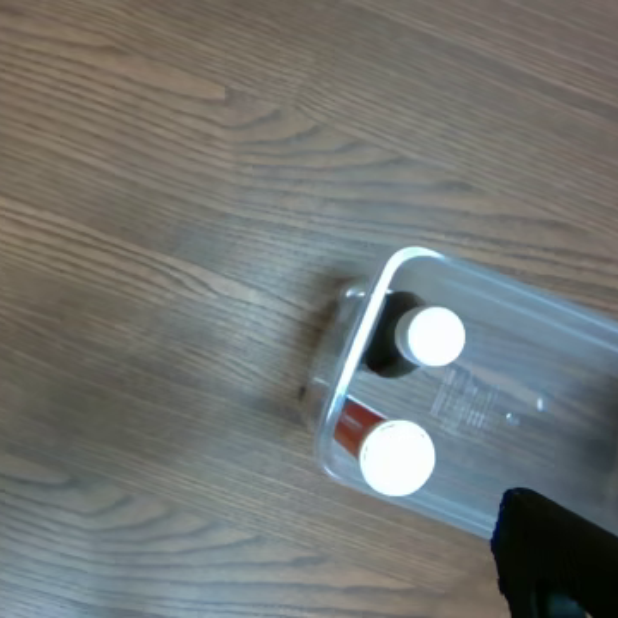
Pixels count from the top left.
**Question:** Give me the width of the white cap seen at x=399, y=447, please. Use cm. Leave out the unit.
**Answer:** 3.4

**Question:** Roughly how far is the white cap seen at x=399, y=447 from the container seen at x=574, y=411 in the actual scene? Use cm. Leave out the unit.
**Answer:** 23.7

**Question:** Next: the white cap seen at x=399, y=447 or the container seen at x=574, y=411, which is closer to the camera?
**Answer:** white cap

